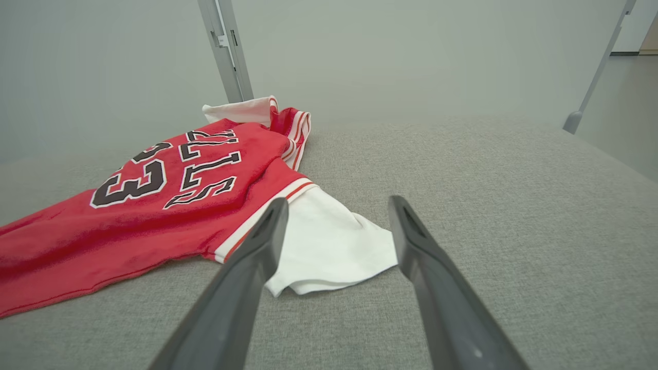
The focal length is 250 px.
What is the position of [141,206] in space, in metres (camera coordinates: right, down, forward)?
(-0.182, 0.022, 0.245)

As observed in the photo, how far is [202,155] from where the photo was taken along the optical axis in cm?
27.7

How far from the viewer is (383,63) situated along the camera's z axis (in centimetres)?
66.1

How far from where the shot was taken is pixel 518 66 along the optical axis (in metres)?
0.660

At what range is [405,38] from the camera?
629mm

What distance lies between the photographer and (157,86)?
0.694 m

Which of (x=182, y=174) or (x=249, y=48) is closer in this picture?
(x=182, y=174)

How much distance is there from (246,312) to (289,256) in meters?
0.131

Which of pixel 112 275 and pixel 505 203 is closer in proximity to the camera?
pixel 112 275

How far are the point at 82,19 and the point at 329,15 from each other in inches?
24.31

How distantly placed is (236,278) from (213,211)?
0.616 ft

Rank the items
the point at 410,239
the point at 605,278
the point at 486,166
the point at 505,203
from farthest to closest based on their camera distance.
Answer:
the point at 486,166
the point at 505,203
the point at 605,278
the point at 410,239

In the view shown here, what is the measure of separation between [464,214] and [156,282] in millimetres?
270

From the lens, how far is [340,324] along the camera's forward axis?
6.55 inches

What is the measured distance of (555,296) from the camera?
0.171 m

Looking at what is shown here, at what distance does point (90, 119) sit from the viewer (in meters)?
0.748

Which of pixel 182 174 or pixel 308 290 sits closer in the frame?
pixel 308 290

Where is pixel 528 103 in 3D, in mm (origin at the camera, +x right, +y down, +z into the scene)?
(579, -234, 715)

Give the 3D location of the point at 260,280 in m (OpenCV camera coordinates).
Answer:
(-0.021, 0.030, 0.079)

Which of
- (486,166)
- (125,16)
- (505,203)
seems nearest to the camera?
(505,203)

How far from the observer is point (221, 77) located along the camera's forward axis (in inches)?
26.90

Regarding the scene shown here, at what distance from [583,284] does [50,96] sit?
117.9cm

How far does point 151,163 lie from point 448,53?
2.295 ft
